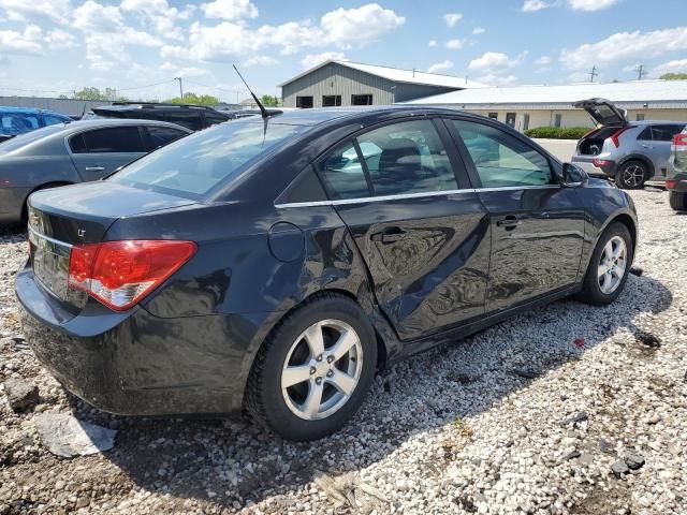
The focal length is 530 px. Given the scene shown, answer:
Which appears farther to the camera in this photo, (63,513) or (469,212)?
(469,212)

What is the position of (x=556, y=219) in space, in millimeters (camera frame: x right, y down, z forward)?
(1492, -267, 3684)

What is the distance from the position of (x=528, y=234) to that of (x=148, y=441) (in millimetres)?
2576

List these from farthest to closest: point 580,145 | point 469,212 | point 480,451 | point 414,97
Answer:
point 414,97
point 580,145
point 469,212
point 480,451

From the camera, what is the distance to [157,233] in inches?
83.6

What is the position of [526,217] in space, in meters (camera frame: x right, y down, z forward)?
(1.20, -0.26, 3.44)

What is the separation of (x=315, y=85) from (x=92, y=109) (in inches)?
1432

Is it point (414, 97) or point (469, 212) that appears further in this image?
point (414, 97)

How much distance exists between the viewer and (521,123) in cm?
3888

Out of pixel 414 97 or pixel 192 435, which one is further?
pixel 414 97

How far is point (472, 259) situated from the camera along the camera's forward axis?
312 cm

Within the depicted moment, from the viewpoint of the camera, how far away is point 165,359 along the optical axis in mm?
2156

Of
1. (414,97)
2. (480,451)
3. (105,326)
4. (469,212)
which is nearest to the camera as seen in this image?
(105,326)

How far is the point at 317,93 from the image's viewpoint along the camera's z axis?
45.8 m

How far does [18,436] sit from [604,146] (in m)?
12.7

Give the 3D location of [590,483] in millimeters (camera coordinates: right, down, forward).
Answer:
(1117, 1020, 2375)

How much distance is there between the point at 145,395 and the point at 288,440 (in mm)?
728

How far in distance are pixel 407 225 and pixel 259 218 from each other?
848 millimetres

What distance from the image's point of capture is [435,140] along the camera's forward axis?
3.15 meters

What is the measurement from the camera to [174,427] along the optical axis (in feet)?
8.91

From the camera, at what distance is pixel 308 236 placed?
95.3 inches

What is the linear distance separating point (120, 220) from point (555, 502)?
7.14 ft

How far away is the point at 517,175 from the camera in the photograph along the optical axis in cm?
359
